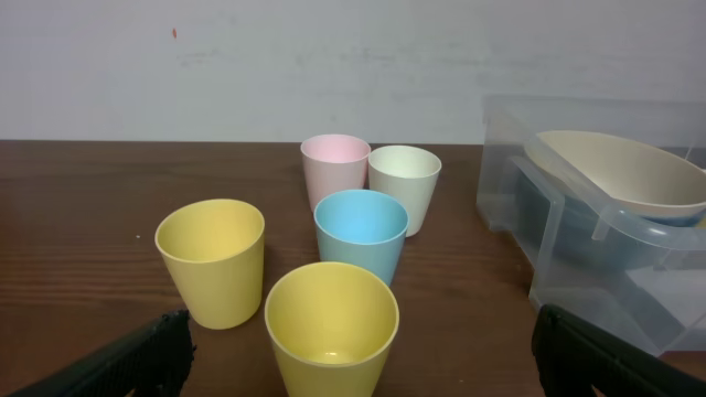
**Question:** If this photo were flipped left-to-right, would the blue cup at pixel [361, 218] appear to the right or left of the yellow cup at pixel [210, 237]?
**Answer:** left

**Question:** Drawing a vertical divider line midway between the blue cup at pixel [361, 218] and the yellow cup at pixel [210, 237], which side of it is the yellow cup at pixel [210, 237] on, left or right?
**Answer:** left

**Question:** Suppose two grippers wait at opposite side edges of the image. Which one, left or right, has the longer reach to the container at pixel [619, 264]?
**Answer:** left

